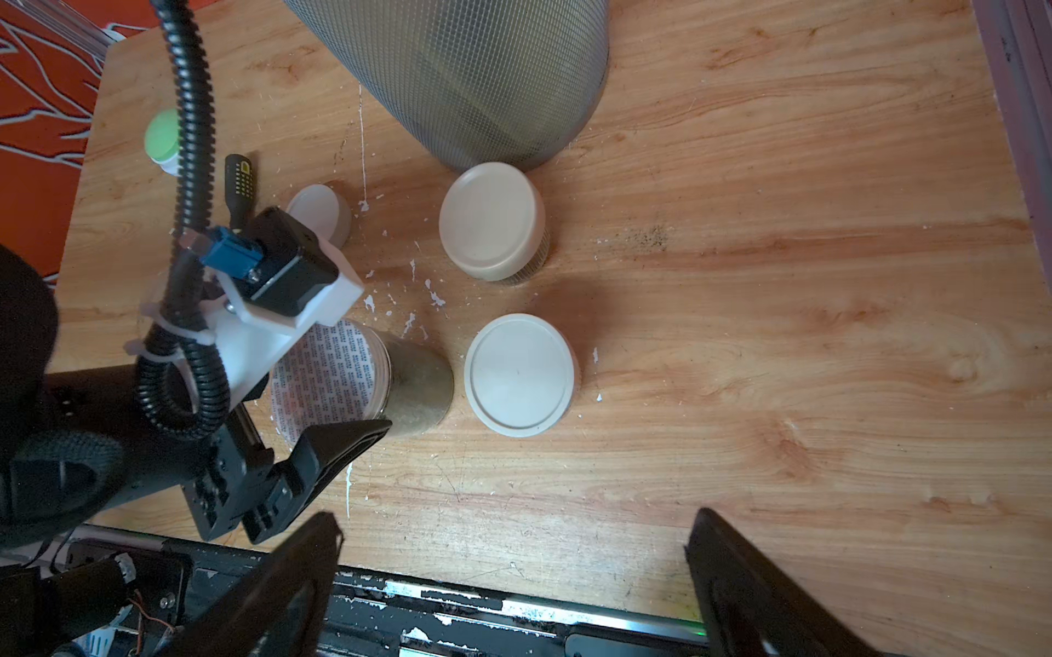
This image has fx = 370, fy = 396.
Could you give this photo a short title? Robot Arm Among Lidded Jars
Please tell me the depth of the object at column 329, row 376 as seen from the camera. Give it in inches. 9.3
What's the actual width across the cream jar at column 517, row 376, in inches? 3.1
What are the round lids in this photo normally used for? Closing containers
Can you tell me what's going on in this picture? A black robot arm with a cable and a white bracket reaches over a wood-grain table holding several lidded containers and a metal mesh object.
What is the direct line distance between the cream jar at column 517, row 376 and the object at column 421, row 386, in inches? 3.1
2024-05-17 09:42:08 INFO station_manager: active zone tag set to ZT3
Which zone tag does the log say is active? The active zone tag is ZT3.
